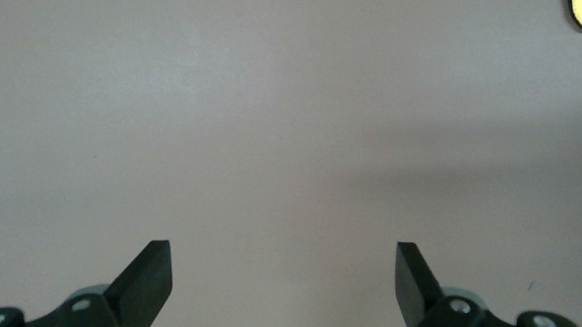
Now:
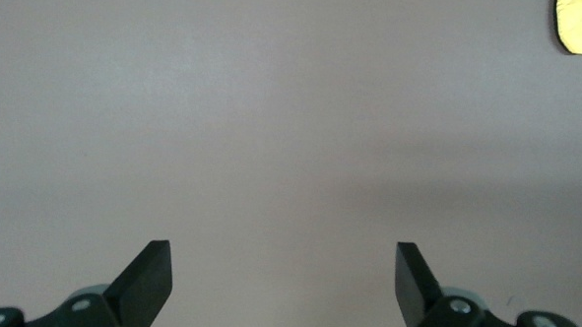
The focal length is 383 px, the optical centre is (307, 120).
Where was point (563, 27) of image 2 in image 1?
[578, 4]
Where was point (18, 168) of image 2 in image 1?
[28, 173]
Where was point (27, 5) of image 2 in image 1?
[28, 7]
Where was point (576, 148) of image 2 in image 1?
out of view
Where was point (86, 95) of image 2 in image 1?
[92, 96]
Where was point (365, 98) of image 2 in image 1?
[376, 87]
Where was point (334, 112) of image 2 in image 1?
[345, 102]
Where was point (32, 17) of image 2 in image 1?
[34, 19]
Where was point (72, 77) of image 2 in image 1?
[77, 78]
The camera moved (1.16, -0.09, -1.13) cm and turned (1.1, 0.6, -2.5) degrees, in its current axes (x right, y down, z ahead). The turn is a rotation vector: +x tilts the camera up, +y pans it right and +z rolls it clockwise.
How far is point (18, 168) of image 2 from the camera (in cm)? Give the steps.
In image 1: (28, 173)
Lens distortion: small
With the camera's turn undone = (28, 173) rotated by (-1.1, -0.6, 2.5) degrees = (19, 169)
Parallax in x = 19 - 18 = 1 px, too small to triangulate
Depth by eye ≈ 62.8 cm
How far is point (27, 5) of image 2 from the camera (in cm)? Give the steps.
In image 1: (28, 7)
Lens distortion: small
With the camera's turn undone = (28, 7) rotated by (-1.1, -0.6, 2.5) degrees = (29, 2)
Parallax in y = 2 - 5 = -3 px, too small to triangulate
Depth by eye ≈ 61.9 cm
